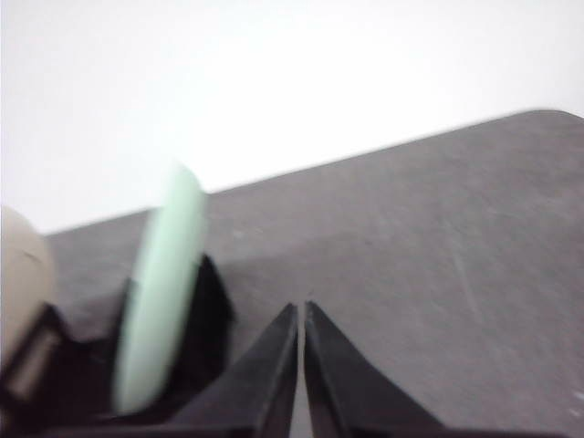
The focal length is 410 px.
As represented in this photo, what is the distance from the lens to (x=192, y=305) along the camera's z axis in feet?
1.061

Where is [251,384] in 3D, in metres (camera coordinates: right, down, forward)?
(-0.009, 0.032, 0.079)

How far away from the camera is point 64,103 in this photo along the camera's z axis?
2.239ft

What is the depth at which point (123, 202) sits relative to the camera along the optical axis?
766 millimetres

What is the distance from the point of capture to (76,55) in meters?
0.651

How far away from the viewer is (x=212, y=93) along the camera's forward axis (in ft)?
2.260

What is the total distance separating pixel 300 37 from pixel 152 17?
228 mm

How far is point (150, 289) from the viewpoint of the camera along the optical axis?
254 millimetres

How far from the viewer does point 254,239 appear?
1.847 feet

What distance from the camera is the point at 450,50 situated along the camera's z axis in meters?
0.670

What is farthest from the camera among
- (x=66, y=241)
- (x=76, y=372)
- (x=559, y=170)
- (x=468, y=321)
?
(x=66, y=241)

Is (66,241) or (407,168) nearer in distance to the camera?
(407,168)

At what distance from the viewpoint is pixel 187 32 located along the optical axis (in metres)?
0.647

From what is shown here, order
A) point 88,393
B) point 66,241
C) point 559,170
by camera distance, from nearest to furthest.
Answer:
point 88,393 < point 559,170 < point 66,241

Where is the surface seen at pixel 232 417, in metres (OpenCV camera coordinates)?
(-0.011, 0.033, 0.068)

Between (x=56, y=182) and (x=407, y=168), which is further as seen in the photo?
(x=56, y=182)

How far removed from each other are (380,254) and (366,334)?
0.393ft

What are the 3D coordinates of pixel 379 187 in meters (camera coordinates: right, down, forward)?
(0.116, -0.045, 0.606)

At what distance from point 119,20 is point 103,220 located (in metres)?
0.349

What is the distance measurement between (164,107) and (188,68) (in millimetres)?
76

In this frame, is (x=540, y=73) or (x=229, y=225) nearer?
(x=229, y=225)

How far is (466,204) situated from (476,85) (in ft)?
0.968

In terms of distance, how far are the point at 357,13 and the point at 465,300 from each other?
0.484 metres
